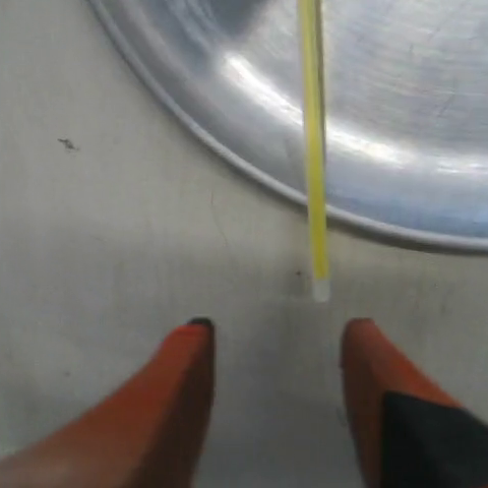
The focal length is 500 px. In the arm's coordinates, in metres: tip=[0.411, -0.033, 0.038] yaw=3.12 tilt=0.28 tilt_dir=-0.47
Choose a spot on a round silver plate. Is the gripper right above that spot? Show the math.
Round silver plate: pixel (466, 102)
Where the gripper would land: (317, 285)
Error right in the picture ≈ 0.041 m
Error up in the picture ≈ 0.058 m
Picture right, in the arm's axes = (cos(yaw), sin(yaw)) = (cos(3.12), sin(3.12)) = (-1.000, 0.022)
Picture up, in the arm's axes = (-sin(yaw), cos(yaw)) = (-0.022, -1.000)
Move = error right × picture right + error up × picture up = 0.041 × (-1.000, 0.022) + 0.058 × (-0.022, -1.000) = (-0.042, -0.057) m
Target = tip + move = (0.411, -0.033) + (-0.042, -0.057) = (0.369, -0.090) m
Length of the move = √((-0.042)² + (-0.057)²) = 0.071 m
Lined up (within 0.02 m)? 0.071 ≥ 0.02, so no
